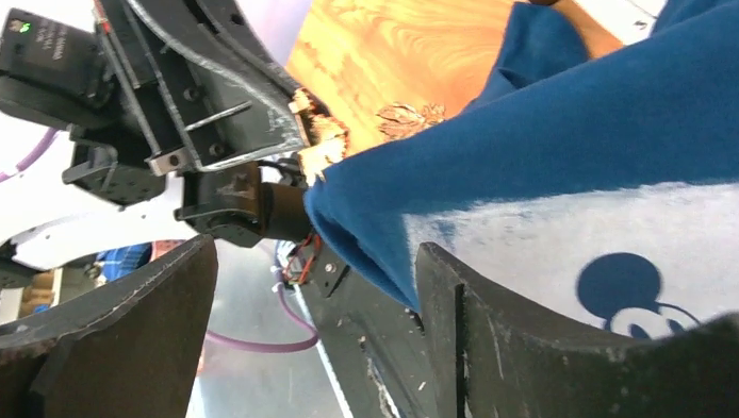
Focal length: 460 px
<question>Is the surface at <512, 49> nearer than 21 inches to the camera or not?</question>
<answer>Yes</answer>
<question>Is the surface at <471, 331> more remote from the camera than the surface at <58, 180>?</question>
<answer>No</answer>
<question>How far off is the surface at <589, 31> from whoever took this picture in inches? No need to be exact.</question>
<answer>11 inches</answer>
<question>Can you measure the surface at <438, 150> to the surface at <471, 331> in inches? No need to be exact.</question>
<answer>3 inches</answer>
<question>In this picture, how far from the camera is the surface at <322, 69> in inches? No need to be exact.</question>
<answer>23 inches</answer>
